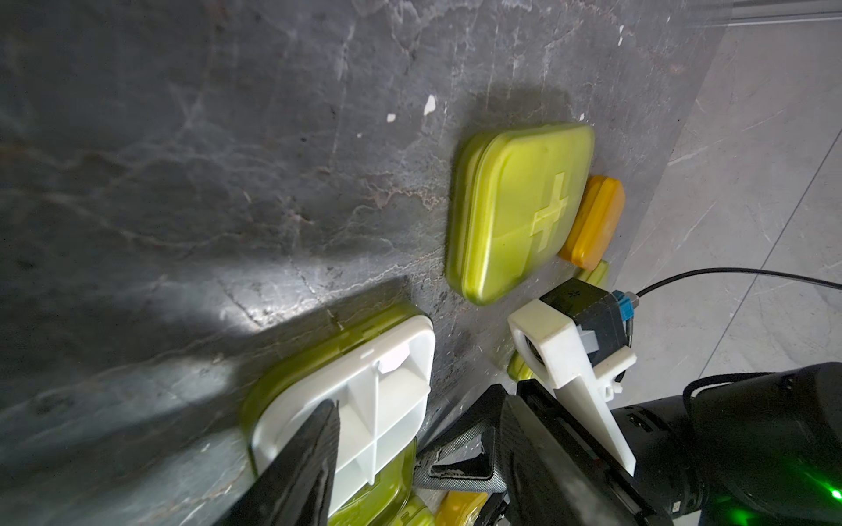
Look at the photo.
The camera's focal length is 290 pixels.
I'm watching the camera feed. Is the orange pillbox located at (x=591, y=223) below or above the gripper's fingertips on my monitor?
Above
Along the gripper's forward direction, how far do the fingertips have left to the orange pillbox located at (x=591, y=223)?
15.2 centimeters
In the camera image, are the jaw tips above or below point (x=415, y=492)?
Above
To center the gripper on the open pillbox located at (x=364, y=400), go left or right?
Left
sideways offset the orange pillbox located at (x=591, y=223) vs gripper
13.4 centimeters right
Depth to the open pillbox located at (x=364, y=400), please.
9.7 centimeters
